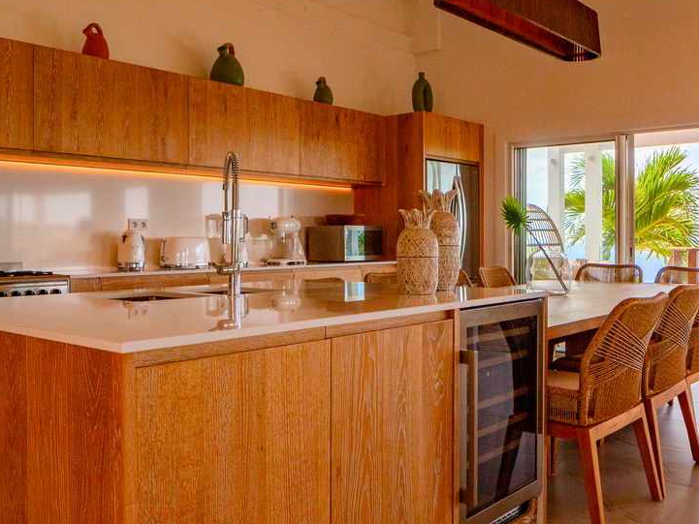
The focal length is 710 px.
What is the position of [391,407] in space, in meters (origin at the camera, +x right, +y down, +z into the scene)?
(0.10, 0.39, 1.93)

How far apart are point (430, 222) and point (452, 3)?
0.98 meters

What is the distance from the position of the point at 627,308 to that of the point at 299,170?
3356mm

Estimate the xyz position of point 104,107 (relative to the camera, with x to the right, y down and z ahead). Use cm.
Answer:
(-150, -94, 421)

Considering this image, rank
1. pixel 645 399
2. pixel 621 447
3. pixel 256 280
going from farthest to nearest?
pixel 256 280 → pixel 621 447 → pixel 645 399

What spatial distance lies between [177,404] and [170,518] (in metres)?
0.22

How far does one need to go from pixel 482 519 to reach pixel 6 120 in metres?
3.13

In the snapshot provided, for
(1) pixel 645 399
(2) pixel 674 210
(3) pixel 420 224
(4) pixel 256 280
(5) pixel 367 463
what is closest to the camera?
(5) pixel 367 463

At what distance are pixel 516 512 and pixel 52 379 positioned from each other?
5.94ft

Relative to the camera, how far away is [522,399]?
256cm

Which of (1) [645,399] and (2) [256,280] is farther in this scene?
(2) [256,280]

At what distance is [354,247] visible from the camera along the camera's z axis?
5.88 metres

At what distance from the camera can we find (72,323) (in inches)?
60.2

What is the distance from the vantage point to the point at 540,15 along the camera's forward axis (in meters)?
3.05

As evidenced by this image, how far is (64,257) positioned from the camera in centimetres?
442

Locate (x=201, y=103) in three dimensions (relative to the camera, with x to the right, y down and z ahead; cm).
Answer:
(-103, -109, 478)

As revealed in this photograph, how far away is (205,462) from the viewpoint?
1.46 m

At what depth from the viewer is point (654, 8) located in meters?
5.83

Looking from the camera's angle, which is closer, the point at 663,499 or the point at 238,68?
the point at 663,499

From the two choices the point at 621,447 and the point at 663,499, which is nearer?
the point at 663,499

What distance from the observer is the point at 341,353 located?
69.4 inches

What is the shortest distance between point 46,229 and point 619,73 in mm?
4659

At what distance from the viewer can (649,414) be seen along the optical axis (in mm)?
2933
